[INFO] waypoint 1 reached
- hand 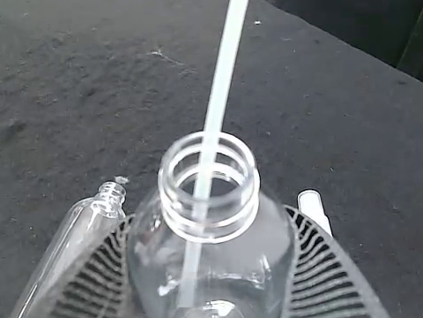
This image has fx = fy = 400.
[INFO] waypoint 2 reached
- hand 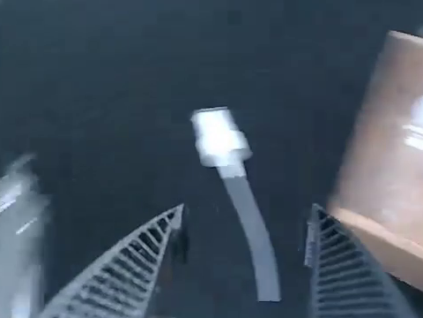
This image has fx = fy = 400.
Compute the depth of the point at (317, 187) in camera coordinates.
About 11 in
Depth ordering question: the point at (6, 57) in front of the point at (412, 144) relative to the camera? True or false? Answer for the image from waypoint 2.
False
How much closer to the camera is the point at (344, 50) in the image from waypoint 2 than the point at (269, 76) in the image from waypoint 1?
4 in
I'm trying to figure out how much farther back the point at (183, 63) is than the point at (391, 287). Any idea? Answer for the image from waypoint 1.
About 7 in
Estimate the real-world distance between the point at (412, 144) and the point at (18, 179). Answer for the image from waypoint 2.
About 11 in
